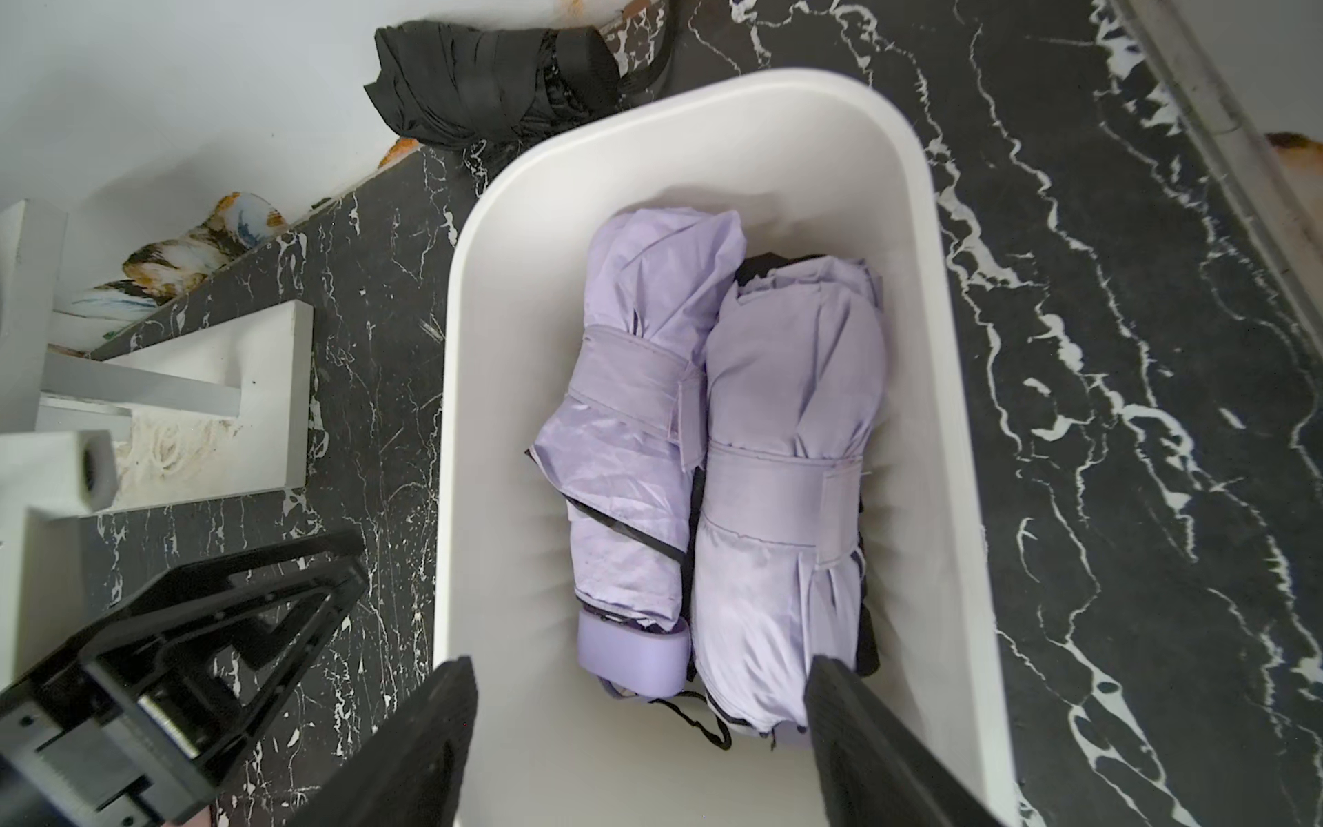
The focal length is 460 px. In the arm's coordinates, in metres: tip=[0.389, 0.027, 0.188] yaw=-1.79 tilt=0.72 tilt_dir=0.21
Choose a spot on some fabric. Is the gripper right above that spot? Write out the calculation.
Fabric: at (796, 351)
Going straight down, the gripper lands at: (715, 612)
Offset right in the image ~ 0.031 m
Offset up in the image ~ 0.080 m
Image right, in the arm's axes = (cos(yaw), sin(yaw)) = (cos(-1.79), sin(-1.79)) = (-0.217, -0.976)
Image up, in the arm's axes = (-sin(yaw), cos(yaw)) = (0.976, -0.217)
Move = offset right * image right + offset up * image up = 0.031 * (-0.217, -0.976) + 0.080 * (0.976, -0.217) = (0.071, -0.048) m
Target = tip + move = (0.389, 0.027) + (0.071, -0.048) = (0.460, -0.021) m
Distance to move = sqrt(0.071**2 + (-0.048)**2) = 0.086 m
Lined up (within 0.02 m)? 0.086 >= 0.02, so no
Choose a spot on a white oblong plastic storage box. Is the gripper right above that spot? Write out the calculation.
White oblong plastic storage box: at (787, 145)
Going straight down, the gripper lands at: (715, 612)
Offset right in the image ~ 0.032 m
Offset up in the image ~ 0.154 m
Image right, in the arm's axes = (cos(yaw), sin(yaw)) = (cos(-1.79), sin(-1.79)) = (-0.217, -0.976)
Image up, in the arm's axes = (-sin(yaw), cos(yaw)) = (0.976, -0.217)
Move = offset right * image right + offset up * image up = 0.032 * (-0.217, -0.976) + 0.154 * (0.976, -0.217) = (0.143, -0.065) m
Target = tip + move = (0.389, 0.027) + (0.143, -0.065) = (0.532, -0.038) m
Distance to move = sqrt(0.143**2 + (-0.065)**2) = 0.157 m
Lined up (within 0.02 m)? 0.157 >= 0.02, so no
